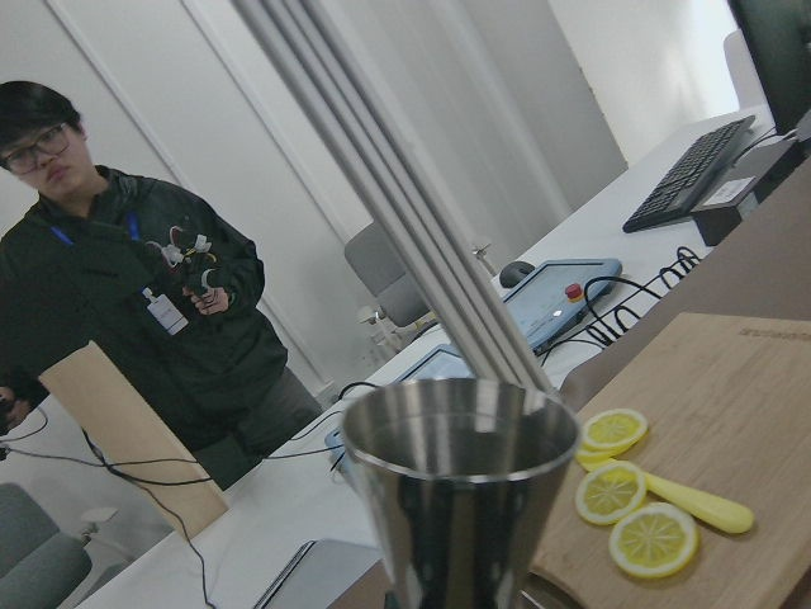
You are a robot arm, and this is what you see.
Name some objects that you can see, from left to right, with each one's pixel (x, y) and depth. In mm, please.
1. gray office chair: [41, 565], 1857 mm
2. wooden board: [117, 419], 1029 mm
3. black computer mouse: [513, 272], 1313 mm
4. lemon slice: [608, 430], 514 mm
5. lemon slice: [612, 491], 453 mm
6. lemon slice: [657, 539], 396 mm
7. black keyboard: [682, 188], 1194 mm
8. wooden cutting board: [725, 401], 485 mm
9. yellow knife: [726, 515], 383 mm
10. black box: [733, 196], 945 mm
11. black monitor: [777, 33], 861 mm

